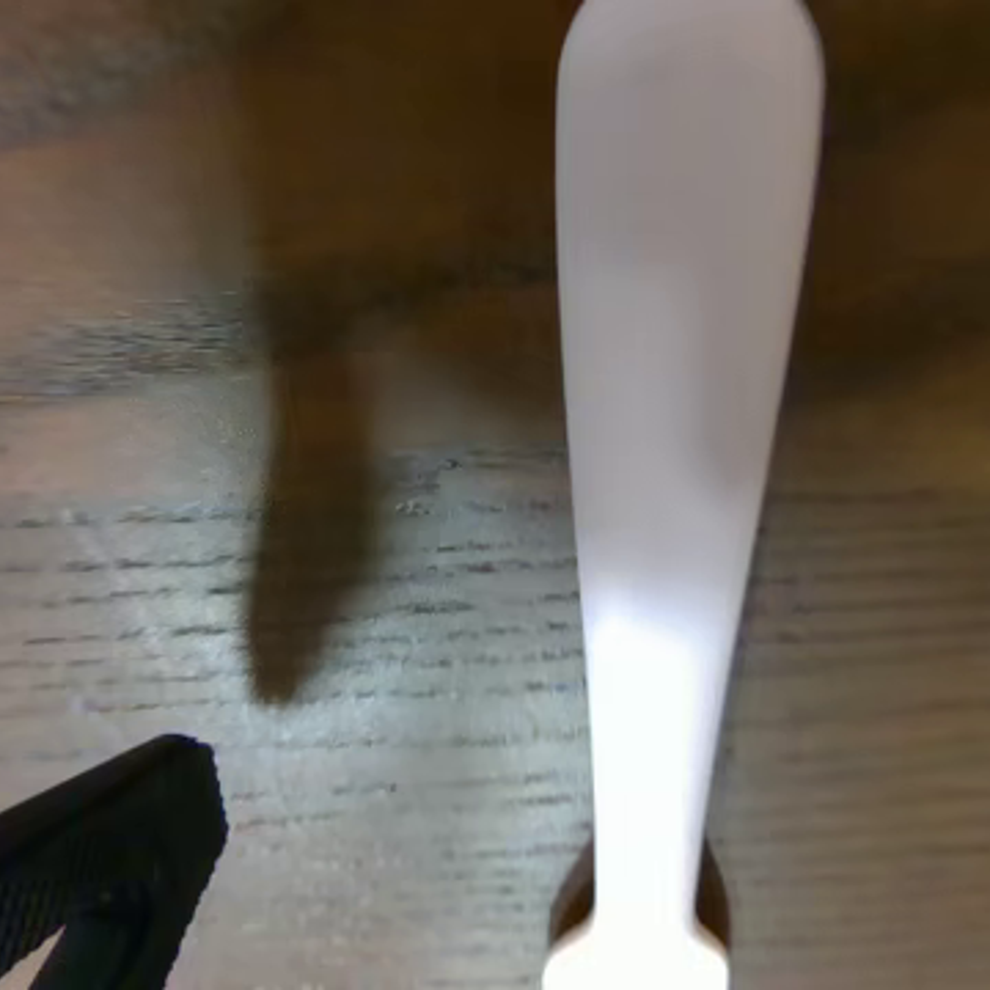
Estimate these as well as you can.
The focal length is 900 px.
**Question:** Relative to the gripper's current aim, how far over and up or down is the utensil at x=688, y=72 in centimetres? Tell me briefly.
**Answer:** 0.5 centimeters to the right and 7.2 centimeters up, roughly.

**Question:** What's the remaining forward stroke to the utensil at x=688, y=72 in centimetres? Tell me briefly.
**Answer:** The utensil at x=688, y=72: 0.8 centimeters.

